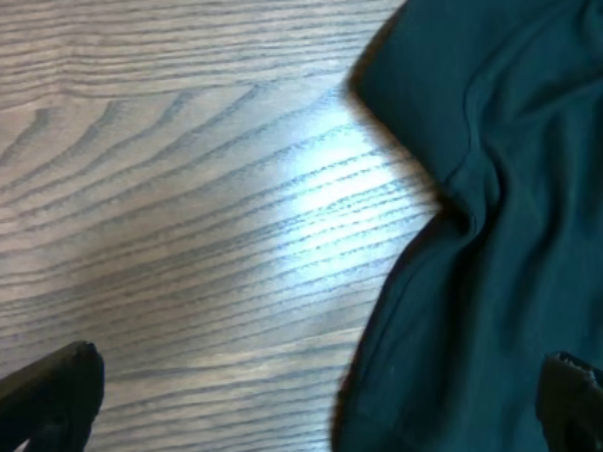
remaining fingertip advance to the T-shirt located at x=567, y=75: 16.8 centimetres
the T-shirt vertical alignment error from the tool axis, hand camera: Up by 3.1 centimetres
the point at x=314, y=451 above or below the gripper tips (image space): Below
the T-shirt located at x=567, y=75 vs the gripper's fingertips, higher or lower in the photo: Higher
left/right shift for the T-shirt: Right by 12.5 centimetres
